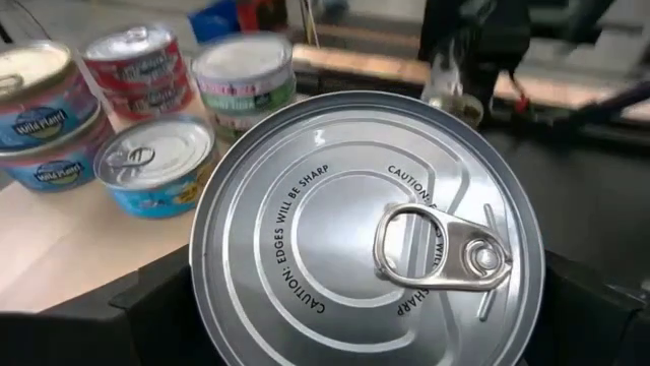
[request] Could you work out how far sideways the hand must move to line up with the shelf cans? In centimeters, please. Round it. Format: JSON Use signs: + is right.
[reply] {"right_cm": -13}
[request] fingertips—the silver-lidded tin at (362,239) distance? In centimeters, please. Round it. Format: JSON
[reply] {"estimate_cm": 3}
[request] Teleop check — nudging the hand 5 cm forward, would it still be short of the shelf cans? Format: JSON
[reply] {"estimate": true}
